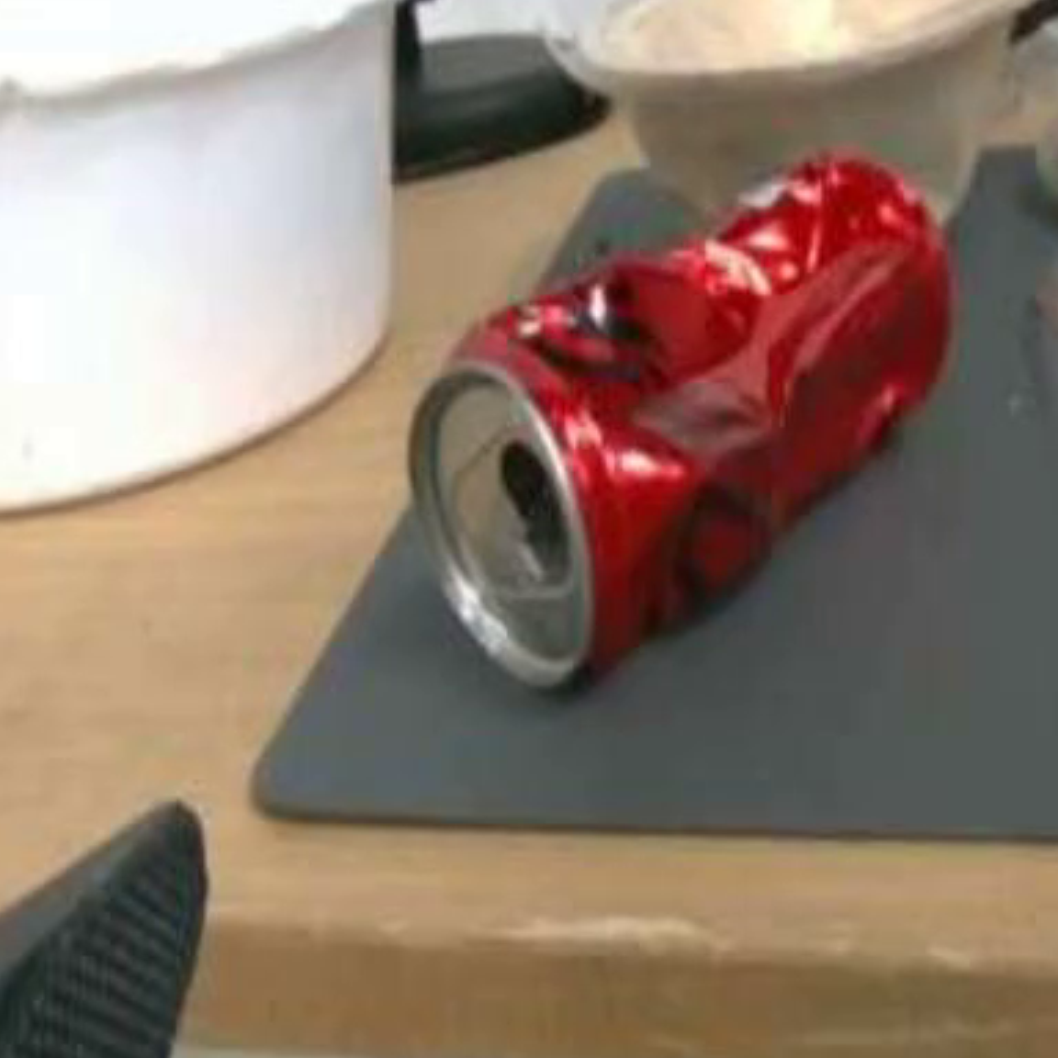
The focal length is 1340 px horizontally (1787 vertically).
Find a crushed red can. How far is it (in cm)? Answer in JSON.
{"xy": [615, 444], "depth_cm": 26.6}
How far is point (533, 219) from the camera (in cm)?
56.6
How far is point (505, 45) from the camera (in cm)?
71.8
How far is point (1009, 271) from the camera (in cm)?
44.5
